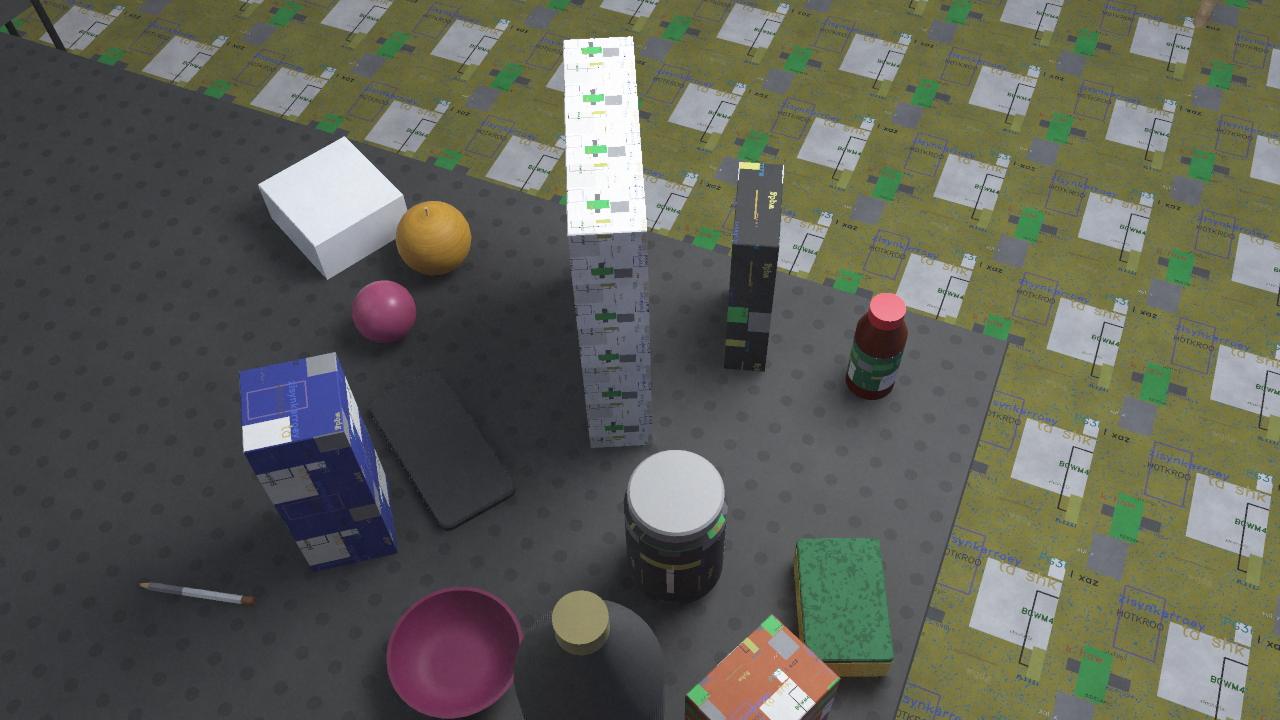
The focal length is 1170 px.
Question: Report the depth value at the sponge near (843, 604). Give it in centimeters. Leave out the unit.
Answer: 91.1

Question: The box near (334, 206) vs the bowl near (454, 652): is the first one farther from the camera?
Answer: Yes.

Question: Which is at a greater distance from the camera, the spot at (353, 460) or the spot at (199, 432)?
Answer: spot at (199, 432)

Question: Looking at this photo, is the spot at (379, 319) or the spot at (657, 585) farther from where the picture was taken?
Answer: spot at (379, 319)

Question: What depth does the camera see the spot at (662, 133) at in centimeters? Leave out the unit.
Answer: 227.0

Question: Does the spot at (92, 521) fall at a range of less than 80 cm from the camera?
Answer: No.

